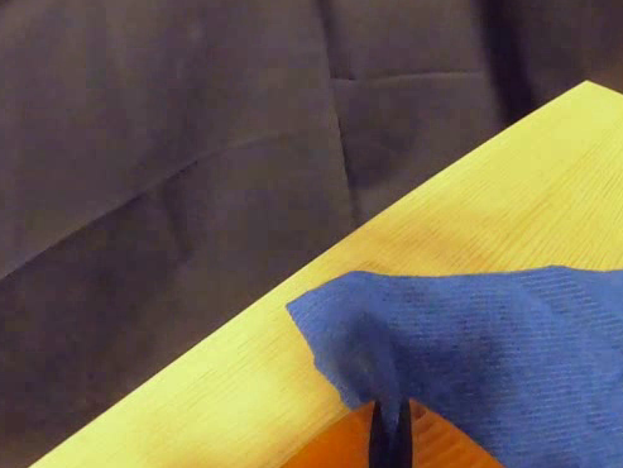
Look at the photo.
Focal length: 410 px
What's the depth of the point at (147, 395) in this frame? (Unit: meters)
0.171
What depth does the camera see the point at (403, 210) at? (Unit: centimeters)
23.6
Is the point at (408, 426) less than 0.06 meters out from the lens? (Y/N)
N.
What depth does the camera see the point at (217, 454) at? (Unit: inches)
5.7
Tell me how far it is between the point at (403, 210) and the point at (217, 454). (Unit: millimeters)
180
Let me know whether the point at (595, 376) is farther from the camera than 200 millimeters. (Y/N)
N.
